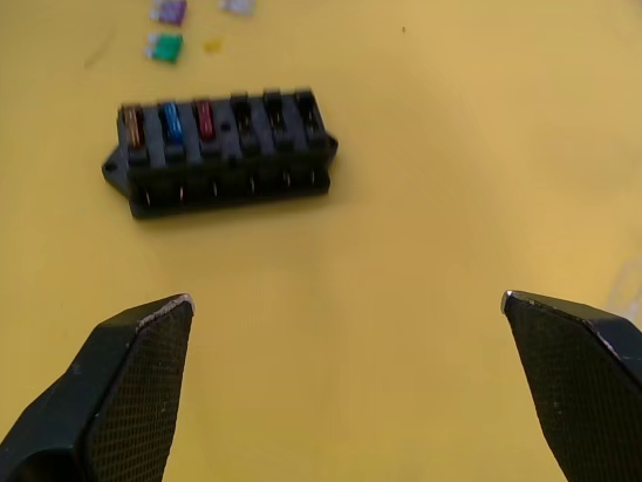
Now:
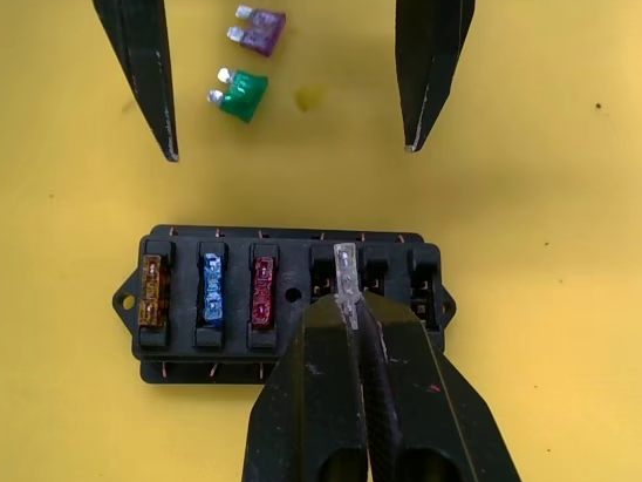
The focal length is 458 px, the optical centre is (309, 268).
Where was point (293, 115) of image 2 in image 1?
[205, 56]
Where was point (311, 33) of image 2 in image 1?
[206, 10]
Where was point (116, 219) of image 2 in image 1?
[93, 127]
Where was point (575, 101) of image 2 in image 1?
[393, 30]
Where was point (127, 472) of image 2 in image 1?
[132, 276]
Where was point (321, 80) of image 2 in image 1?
[220, 35]
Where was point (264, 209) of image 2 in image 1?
hidden
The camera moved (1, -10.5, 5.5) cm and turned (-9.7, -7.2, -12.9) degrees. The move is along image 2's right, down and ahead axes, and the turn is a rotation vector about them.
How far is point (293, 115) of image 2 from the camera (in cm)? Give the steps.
In image 1: (205, 56)
Lens distortion: small
With the camera's turn undone = (205, 56) rotated by (9.7, 7.2, 12.9) degrees = (319, -56)
Disparity in y = -56 - 115 = -171 px
Pixels from centre = -56 - 268 = -324 px
Depth = (focal length * move down - pixels from centre * move ahead) / disparity = (458 * (-10.5) - (-324) * 5.5) / (-171) = (-4809 - (-1782)) / (-171) = -3027 / (-171) = 17.7 cm
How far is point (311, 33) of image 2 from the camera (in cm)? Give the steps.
In image 1: (206, 10)
Lens distortion: small
With the camera's turn undone = (206, 10) rotated by (9.7, 7.2, 12.9) degrees = (331, -112)
Disparity in y = -112 - 33 = -145 px
Pixels from centre = -112 - 268 = -380 px
Depth = (focal length * move down - pixels from centre * move ahead) / disparity = (458 * (-10.5) - (-380) * 5.5) / (-145) = (-4809 - (-2090)) / (-145) = -2719 / (-145) = 18.8 cm
